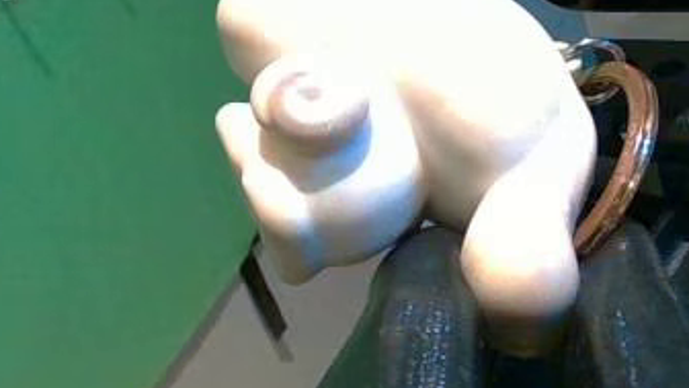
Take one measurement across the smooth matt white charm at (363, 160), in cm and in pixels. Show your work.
Actual span ≈ 4.1 cm
Edges: (232, 160), (593, 160)
Span in pixels = 593 - 232 = 361 px
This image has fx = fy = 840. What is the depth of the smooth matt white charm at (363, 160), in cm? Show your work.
Distance from the camera = focal length × actual span / span in pixels = 840 × 4.1 / 361 = 9.5 cm
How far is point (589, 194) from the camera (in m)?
0.098
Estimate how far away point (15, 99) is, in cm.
46.4
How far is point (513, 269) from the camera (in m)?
0.083
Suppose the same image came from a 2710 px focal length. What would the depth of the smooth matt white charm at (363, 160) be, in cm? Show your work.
Distance from the camera = focal length × actual span / span in pixels = 2710 × 4.1 / 361 = 30.8 cm
